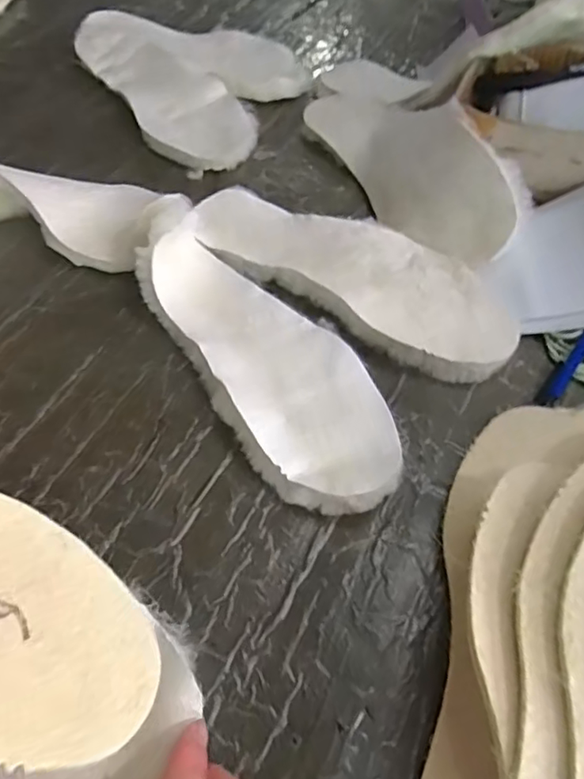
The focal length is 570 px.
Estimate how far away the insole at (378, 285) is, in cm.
43.7
